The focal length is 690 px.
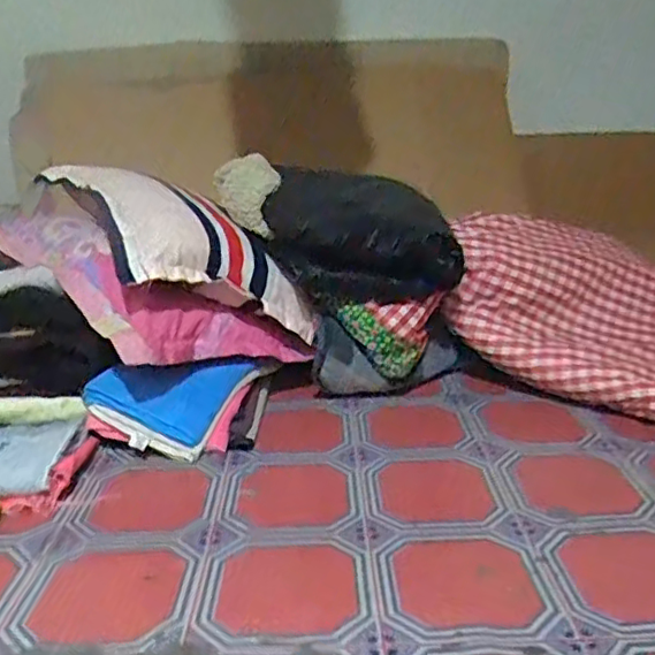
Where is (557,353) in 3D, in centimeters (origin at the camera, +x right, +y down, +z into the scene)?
(34.7, 4.0, 103.2)

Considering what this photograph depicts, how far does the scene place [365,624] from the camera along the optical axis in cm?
58.7

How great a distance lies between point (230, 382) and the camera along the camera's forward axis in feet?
3.135

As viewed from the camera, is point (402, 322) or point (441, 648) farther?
point (402, 322)

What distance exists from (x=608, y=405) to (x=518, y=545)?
0.370 metres

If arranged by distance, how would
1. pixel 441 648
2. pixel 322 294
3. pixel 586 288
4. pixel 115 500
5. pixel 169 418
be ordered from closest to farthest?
pixel 441 648 → pixel 115 500 → pixel 169 418 → pixel 322 294 → pixel 586 288

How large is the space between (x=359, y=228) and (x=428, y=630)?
1.695 feet

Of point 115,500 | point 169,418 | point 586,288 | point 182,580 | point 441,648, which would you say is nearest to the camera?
point 441,648

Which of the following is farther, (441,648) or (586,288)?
(586,288)

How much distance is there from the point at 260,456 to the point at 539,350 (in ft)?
1.485

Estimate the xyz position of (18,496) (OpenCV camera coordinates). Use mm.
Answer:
(-351, 192, 785)

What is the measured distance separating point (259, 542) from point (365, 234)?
0.424 m

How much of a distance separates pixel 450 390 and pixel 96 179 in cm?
64.5

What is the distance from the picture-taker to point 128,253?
0.873m

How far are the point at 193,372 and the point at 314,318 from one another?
0.196 m

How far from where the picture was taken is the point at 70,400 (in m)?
0.966

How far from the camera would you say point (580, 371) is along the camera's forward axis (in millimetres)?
993

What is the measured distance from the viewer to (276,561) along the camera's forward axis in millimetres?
699

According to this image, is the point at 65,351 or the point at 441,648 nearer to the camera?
the point at 441,648

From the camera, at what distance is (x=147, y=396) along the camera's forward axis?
90.9 cm

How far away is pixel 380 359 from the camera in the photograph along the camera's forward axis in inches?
40.47

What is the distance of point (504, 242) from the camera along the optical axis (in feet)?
3.620

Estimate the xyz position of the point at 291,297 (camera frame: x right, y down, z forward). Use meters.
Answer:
(-0.052, -0.044, 1.005)
